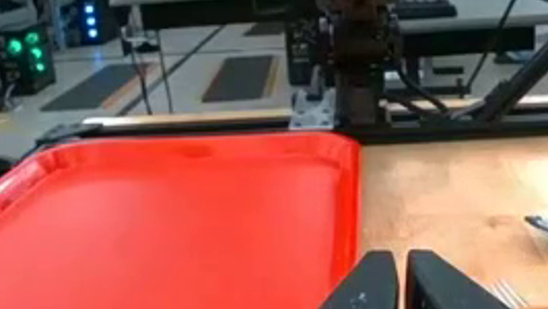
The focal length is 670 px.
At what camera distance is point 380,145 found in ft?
2.468

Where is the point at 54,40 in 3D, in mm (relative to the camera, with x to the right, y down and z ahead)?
(-1935, -1015, 6202)

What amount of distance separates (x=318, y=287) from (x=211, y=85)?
4.062 metres

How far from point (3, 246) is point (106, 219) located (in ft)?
0.286

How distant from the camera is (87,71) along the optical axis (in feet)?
18.858

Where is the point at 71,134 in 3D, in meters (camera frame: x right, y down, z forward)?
(-0.245, -0.023, 0.845)

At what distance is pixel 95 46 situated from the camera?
21.382ft

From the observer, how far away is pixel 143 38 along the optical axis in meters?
1.236

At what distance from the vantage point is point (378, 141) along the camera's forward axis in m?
0.757

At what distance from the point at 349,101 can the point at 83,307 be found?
0.398m

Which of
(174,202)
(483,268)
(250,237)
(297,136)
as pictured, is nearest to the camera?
(483,268)

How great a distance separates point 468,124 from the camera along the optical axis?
747 millimetres

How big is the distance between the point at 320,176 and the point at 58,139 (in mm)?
345

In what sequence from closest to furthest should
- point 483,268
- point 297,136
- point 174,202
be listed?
point 483,268, point 174,202, point 297,136

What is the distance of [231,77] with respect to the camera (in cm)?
469.6

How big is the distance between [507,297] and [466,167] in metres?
0.250

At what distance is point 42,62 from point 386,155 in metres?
5.248

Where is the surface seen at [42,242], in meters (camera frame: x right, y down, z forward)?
(-0.198, 0.076, 0.594)

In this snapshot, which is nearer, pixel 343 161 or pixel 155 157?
pixel 343 161

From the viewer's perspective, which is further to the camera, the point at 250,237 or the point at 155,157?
the point at 155,157

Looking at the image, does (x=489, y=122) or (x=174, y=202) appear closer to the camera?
(x=174, y=202)

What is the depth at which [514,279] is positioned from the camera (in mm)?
449

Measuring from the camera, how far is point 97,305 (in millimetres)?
478
